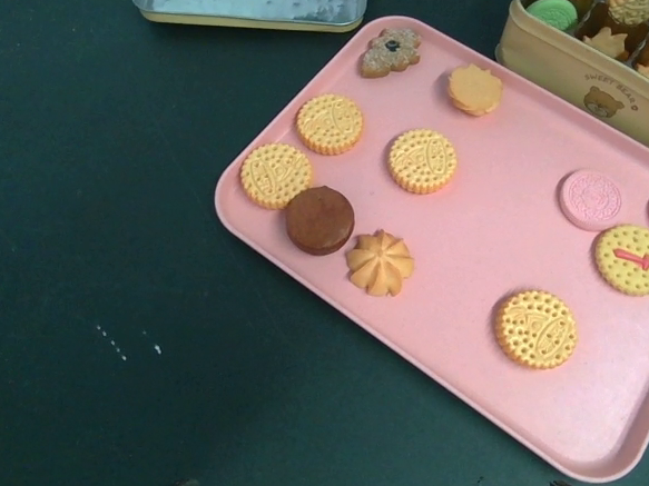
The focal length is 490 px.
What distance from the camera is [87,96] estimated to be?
1.256 ft

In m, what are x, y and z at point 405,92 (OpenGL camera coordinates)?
(0.061, 0.113, -0.360)

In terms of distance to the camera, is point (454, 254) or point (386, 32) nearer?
point (454, 254)

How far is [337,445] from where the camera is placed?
278 mm

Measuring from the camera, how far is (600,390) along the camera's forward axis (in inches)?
10.72

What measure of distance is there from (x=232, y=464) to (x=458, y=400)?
134 mm

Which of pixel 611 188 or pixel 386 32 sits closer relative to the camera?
pixel 611 188

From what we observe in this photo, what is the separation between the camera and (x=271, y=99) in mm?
369

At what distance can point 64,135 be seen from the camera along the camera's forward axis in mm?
372

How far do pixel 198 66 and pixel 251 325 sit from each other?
211 mm

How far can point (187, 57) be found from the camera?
390 mm

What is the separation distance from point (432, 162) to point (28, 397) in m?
0.29

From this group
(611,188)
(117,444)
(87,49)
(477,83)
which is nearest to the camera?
(117,444)

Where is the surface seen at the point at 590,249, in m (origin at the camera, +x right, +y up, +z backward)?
(0.176, -0.004, -0.304)

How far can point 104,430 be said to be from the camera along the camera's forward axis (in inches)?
11.55

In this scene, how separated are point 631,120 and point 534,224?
0.10 meters

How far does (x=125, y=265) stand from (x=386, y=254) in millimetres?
171

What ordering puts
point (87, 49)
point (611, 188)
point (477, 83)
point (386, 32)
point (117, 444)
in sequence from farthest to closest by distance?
point (87, 49), point (386, 32), point (477, 83), point (611, 188), point (117, 444)

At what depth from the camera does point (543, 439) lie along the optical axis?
0.27 metres

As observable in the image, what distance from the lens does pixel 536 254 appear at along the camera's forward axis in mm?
306

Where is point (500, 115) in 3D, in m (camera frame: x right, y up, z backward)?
(0.130, 0.095, -0.346)

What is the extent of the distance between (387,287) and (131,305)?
162 mm

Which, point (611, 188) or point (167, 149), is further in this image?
point (167, 149)
